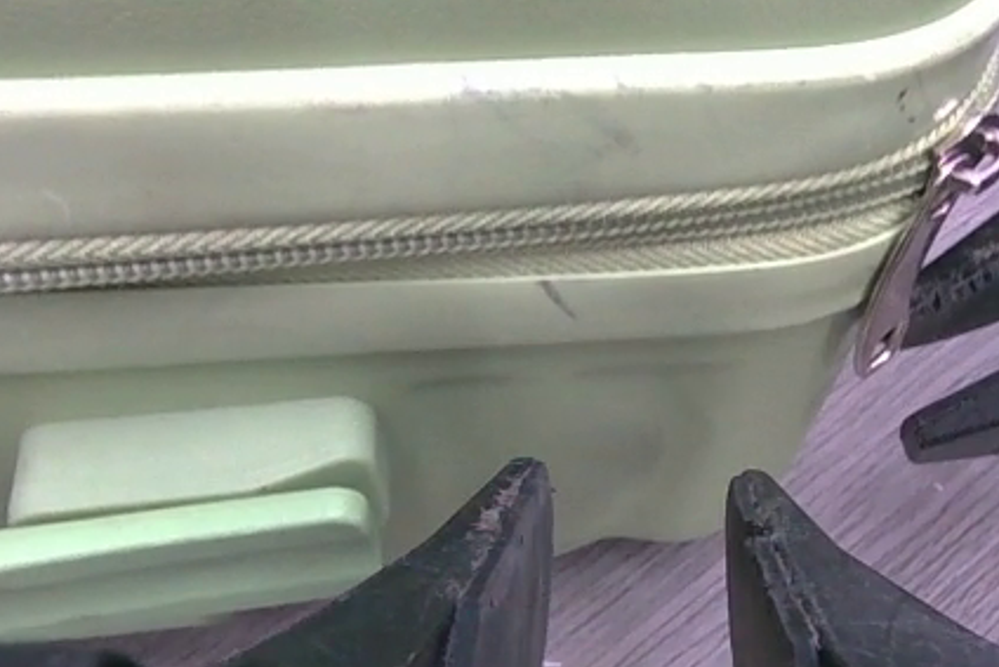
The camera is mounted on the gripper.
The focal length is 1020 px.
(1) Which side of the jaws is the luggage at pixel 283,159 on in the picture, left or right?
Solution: left
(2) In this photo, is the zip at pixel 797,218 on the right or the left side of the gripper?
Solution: right
